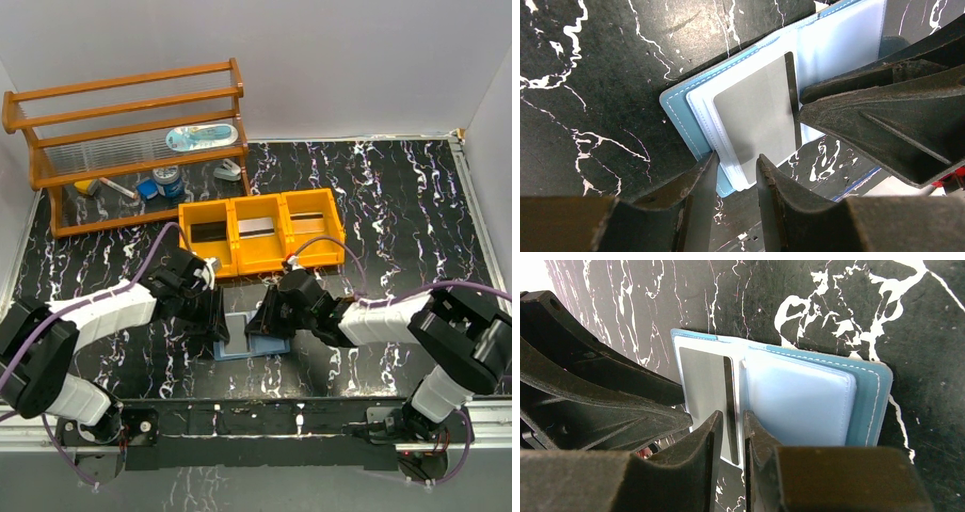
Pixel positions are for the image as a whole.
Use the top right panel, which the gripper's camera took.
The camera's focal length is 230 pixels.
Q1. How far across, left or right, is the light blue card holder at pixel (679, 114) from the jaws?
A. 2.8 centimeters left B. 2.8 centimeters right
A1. A

